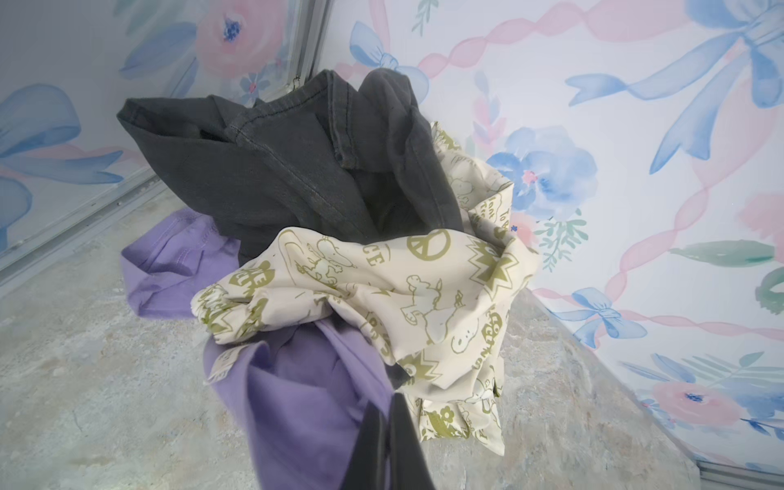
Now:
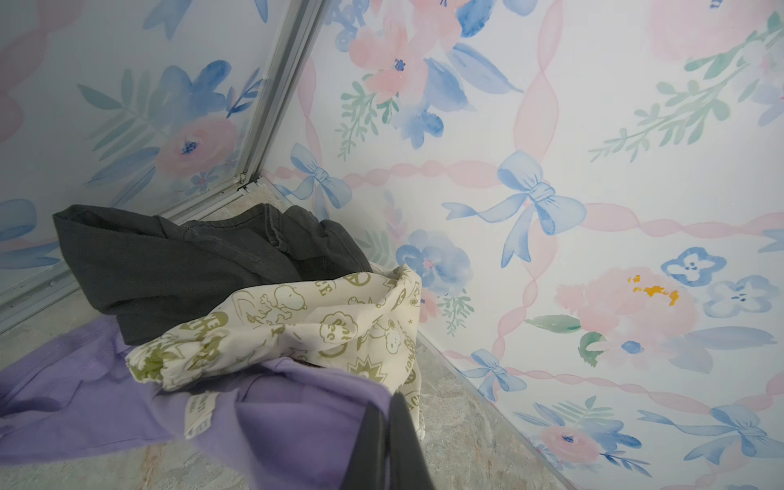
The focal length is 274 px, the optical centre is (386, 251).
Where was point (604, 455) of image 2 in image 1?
[748, 421]
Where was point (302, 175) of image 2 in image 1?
[365, 70]
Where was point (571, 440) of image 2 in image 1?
[699, 399]
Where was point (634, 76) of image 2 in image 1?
out of view
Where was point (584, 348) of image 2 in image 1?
[768, 289]
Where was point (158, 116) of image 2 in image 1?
out of view
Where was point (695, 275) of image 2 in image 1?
out of view
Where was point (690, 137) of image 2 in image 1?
out of view
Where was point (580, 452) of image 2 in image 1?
[708, 414]
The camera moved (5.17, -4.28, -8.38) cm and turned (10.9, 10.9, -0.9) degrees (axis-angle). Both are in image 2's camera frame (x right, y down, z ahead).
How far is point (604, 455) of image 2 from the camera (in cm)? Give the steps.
In image 1: (748, 421)
Lens distortion: small, but non-square pixels can throw off triangulation
Depth by eye ≈ 64.7 cm
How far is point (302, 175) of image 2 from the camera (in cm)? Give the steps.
In image 1: (365, 70)
Lens distortion: small, but non-square pixels can throw off triangulation
Depth by eye ≈ 55.7 cm
